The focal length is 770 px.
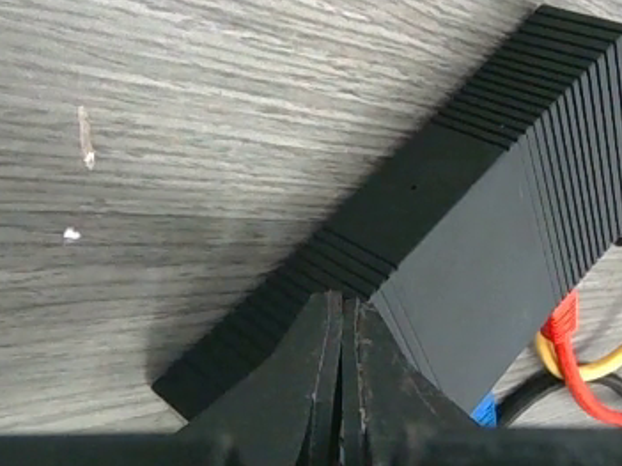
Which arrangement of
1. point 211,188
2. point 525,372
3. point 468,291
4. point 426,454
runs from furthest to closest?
point 525,372 → point 468,291 → point 211,188 → point 426,454

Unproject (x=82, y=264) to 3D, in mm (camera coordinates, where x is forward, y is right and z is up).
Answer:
(142, -41, -6)

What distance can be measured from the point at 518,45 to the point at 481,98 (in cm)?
2.0

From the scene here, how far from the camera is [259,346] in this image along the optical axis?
0.16m

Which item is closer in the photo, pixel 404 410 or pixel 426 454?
pixel 426 454

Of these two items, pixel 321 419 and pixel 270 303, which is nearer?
pixel 321 419

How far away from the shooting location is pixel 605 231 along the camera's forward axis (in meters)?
0.20

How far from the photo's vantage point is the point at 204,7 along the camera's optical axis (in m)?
0.14

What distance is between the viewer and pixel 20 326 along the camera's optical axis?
13.8 centimetres

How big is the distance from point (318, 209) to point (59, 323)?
0.06 metres

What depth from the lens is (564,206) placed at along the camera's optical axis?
0.617 feet

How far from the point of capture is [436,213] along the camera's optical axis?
163 mm

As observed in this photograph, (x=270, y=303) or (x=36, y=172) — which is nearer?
(x=36, y=172)

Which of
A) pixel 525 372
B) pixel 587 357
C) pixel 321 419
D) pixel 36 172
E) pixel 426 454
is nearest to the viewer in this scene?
pixel 426 454

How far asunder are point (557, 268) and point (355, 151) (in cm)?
6.3

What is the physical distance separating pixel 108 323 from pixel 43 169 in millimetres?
34

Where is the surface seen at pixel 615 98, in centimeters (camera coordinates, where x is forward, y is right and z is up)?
(18.3, 7.5, 3.3)

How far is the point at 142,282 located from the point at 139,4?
0.173 feet

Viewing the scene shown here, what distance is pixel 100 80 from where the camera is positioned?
13.2 cm

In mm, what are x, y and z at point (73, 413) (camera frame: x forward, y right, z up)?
(152, -46, -35)

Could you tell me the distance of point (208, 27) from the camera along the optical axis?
5.56 inches

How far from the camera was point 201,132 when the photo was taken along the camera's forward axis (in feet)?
0.49
